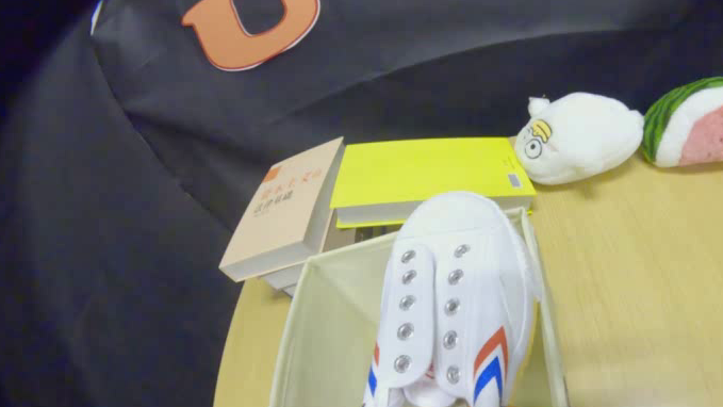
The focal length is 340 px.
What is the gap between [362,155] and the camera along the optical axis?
1.633 feet

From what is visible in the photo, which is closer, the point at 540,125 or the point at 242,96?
the point at 540,125

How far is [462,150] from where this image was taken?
48.2 cm

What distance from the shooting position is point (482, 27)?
0.51 m

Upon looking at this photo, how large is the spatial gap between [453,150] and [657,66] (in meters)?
0.50

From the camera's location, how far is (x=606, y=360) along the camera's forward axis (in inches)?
8.32

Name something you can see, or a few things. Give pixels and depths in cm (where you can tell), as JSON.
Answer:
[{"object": "white shoe", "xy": [452, 314]}, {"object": "tan book", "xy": [283, 212], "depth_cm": 44.8}, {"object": "watermelon plush", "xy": [721, 123], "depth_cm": 25.6}, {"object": "open storage box", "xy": [311, 378], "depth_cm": 23.0}, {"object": "yellow book", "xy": [428, 177], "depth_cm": 42.9}, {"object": "white plush toy", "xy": [578, 139], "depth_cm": 35.0}]

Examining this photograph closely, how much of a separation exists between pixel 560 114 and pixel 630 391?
0.38 m

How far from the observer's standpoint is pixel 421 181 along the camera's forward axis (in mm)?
423

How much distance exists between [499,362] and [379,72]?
0.60m

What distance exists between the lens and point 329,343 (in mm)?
265

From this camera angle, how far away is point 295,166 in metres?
0.56

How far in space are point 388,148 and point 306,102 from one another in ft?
0.84

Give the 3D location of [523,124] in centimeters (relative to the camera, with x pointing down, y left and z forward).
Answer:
(-19.4, -30.3, 61.6)

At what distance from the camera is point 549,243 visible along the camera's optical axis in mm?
348

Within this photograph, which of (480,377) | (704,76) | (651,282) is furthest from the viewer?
(704,76)

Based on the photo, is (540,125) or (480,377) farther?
(540,125)

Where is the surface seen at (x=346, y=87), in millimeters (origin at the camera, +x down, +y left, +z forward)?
(-251, 47, 625)
